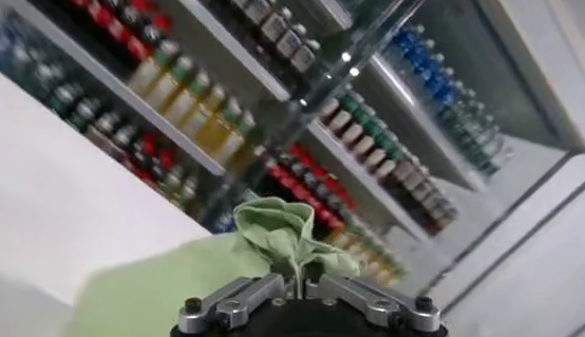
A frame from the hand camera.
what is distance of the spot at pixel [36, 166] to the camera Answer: About 35.0 cm
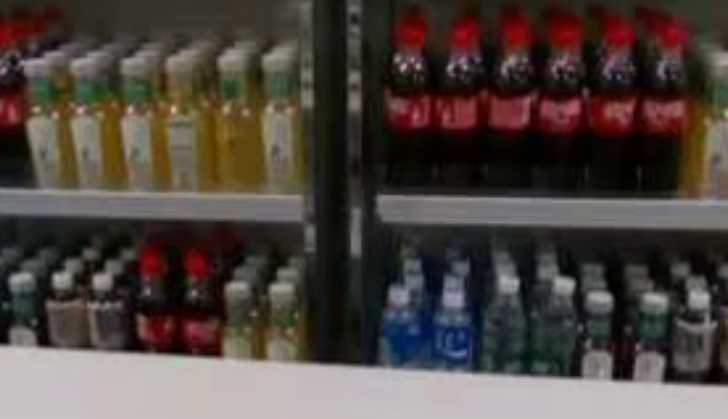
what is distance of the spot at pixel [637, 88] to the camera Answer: About 125.3 cm
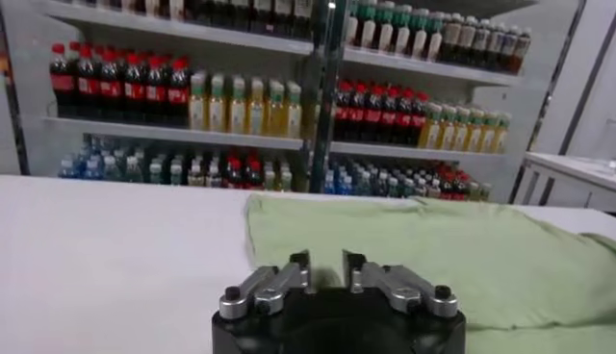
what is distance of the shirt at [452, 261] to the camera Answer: About 42.5 cm
